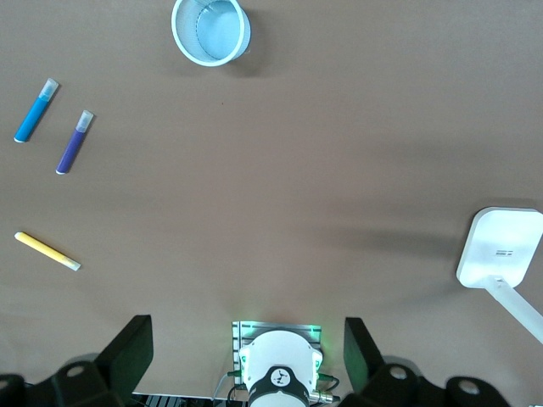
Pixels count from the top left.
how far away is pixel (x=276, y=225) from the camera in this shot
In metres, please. 0.616m
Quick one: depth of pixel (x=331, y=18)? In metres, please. 0.471m
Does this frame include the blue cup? yes
